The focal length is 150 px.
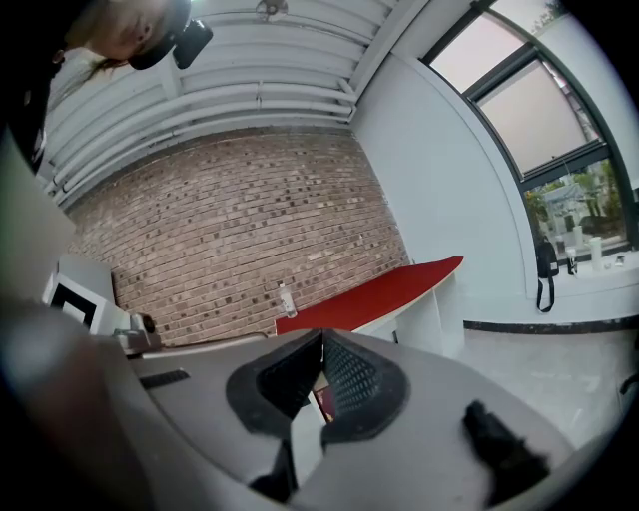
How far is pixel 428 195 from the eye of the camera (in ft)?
3.621

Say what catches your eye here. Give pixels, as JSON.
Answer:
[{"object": "desk", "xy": [379, 288]}]

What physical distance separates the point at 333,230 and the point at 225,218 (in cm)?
86.8

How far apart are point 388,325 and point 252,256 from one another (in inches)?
46.39

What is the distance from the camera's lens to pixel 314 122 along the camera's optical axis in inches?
56.83

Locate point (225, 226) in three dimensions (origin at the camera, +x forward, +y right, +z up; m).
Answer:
(0.985, -0.718, 0.216)

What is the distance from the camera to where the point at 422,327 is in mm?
865

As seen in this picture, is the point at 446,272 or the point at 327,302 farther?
the point at 327,302

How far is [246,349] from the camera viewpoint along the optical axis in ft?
0.223

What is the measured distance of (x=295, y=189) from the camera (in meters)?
1.215

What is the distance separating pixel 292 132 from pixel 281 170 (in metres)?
0.569

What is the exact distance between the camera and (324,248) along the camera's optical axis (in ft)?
3.963

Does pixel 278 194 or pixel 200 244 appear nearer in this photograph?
pixel 200 244

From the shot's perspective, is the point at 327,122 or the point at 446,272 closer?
the point at 446,272

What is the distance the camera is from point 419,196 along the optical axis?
1184 mm

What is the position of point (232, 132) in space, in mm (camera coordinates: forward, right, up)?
(1112, -900, 1223)

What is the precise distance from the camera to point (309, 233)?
1187mm

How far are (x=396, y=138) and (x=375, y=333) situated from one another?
1.775 meters
